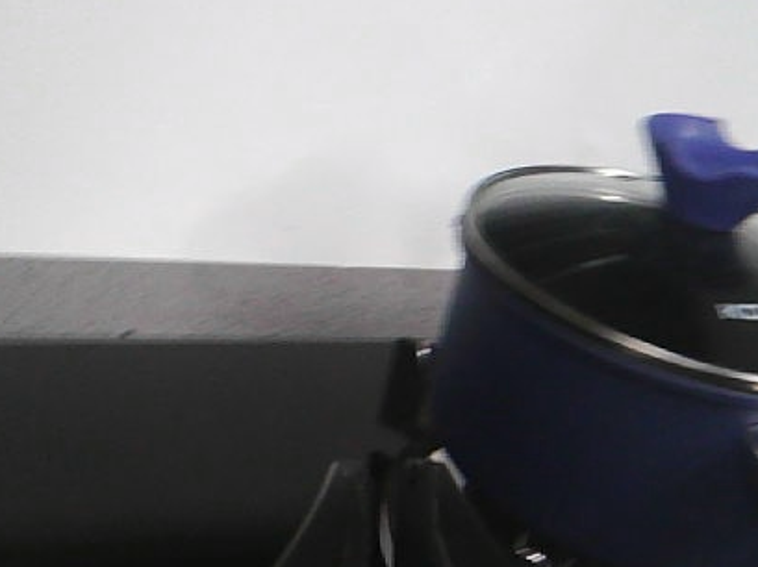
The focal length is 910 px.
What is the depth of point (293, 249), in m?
0.606
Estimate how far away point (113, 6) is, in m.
0.497
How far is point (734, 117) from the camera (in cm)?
64.9
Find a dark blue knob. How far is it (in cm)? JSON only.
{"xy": [718, 184], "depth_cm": 30.8}
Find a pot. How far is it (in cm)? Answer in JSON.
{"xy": [664, 369], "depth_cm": 26.7}
